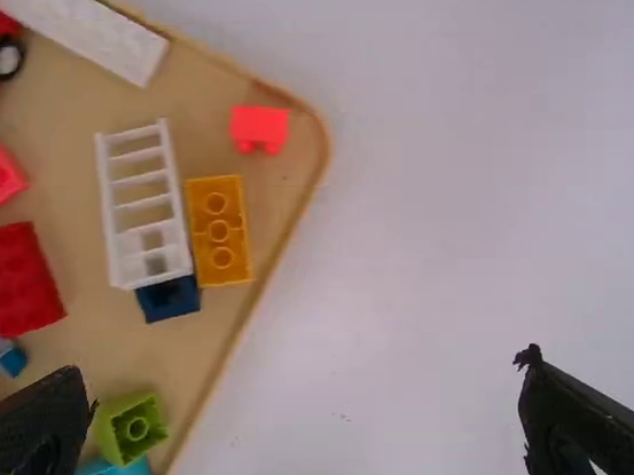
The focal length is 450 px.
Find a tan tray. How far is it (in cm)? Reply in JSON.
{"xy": [75, 215], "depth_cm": 28.1}
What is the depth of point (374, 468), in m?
0.303
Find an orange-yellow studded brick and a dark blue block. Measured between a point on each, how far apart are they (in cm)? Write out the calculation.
Orange-yellow studded brick: at (221, 230), depth ≈ 26.7 cm
Dark blue block: at (167, 301), depth ≈ 25.7 cm
Offset in the image plane ≈ 5.0 cm
Depth offset = 26.7 − 25.7 = 1.0 cm
Total distance = √(offset in the image plane² + depth offset²) = √(5.0² + 1.0²) = 5.1 cm
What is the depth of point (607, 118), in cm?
30.1
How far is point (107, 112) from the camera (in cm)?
28.0
